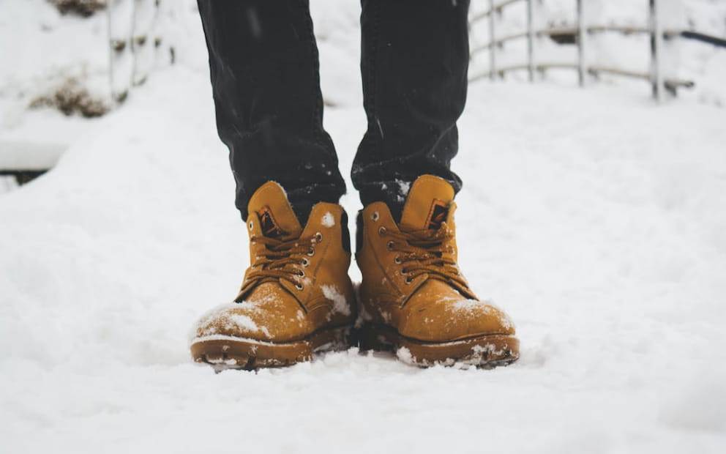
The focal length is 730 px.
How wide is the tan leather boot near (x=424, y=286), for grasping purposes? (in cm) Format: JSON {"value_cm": 10.9}
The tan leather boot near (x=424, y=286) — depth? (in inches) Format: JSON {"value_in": 28.5}
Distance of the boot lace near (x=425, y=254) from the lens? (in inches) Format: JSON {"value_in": 29.3}
